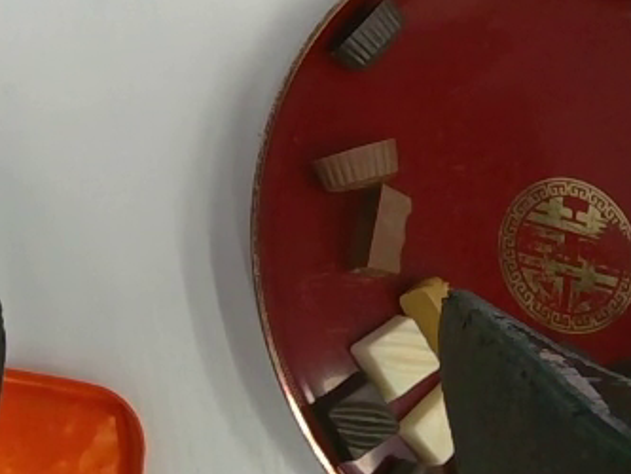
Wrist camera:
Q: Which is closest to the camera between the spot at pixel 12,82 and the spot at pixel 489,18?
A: the spot at pixel 12,82
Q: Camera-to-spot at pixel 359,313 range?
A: about 34 cm
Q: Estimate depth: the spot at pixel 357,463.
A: about 33 cm
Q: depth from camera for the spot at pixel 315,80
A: about 35 cm
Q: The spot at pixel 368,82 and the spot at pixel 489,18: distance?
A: about 7 cm
